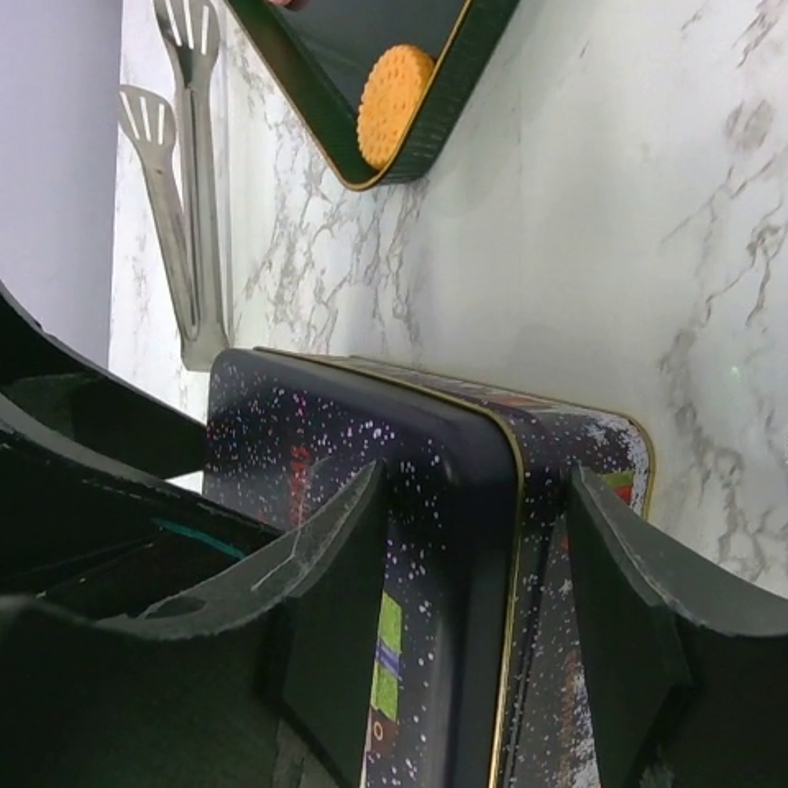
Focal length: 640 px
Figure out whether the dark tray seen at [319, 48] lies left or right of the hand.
Left.
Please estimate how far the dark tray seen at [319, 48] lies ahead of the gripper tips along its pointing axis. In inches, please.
10.8 inches.
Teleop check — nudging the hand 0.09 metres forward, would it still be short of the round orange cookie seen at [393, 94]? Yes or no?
Yes.
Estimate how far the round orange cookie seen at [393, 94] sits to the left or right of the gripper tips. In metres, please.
0.034 metres left.
